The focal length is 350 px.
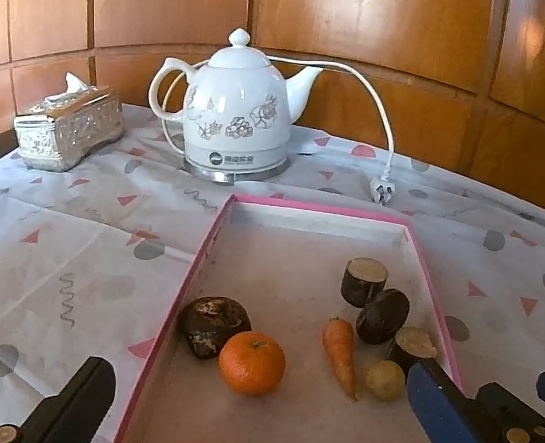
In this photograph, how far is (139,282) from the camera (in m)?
0.279

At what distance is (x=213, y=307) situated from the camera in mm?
221

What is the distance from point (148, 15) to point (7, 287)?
55.7 cm

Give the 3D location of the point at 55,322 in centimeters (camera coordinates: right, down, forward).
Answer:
(-16.9, 7.5, 22.8)

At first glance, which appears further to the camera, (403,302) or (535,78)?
(535,78)

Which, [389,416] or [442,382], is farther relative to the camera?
[389,416]

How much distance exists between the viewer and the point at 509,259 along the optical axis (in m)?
0.364

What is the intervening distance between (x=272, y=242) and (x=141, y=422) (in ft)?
0.683

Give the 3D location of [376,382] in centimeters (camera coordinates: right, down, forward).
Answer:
(6.5, 9.7, 19.1)

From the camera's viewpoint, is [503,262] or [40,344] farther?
[503,262]

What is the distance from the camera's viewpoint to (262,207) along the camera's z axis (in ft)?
1.172

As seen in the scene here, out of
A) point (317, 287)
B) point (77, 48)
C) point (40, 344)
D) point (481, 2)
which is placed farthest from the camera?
point (77, 48)

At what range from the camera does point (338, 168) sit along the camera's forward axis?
51.7cm

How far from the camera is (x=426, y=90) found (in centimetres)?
48.1

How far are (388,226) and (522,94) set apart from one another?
346mm

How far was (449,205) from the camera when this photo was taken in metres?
0.459

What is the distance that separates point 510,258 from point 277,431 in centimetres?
36.0

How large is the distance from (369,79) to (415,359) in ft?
1.441

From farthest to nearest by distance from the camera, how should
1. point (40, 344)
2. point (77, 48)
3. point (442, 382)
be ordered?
point (77, 48) > point (40, 344) > point (442, 382)

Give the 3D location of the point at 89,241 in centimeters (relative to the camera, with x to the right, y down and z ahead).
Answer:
(-18.6, 1.7, 32.2)

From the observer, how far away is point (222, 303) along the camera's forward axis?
0.745 feet

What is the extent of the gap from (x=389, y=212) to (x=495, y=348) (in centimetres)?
19.3

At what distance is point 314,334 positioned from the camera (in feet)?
0.801
